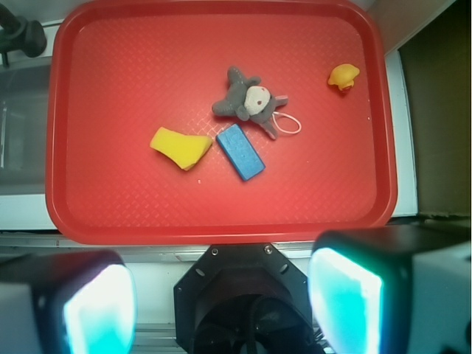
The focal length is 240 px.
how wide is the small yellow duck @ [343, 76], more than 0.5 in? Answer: yes
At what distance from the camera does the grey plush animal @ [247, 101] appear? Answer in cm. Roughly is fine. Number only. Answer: 26
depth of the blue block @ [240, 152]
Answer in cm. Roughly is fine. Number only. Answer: 27
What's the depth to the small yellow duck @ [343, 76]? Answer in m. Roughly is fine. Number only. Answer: 0.27
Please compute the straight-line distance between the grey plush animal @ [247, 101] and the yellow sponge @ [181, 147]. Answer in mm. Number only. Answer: 85
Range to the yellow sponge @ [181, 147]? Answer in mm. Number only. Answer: 256
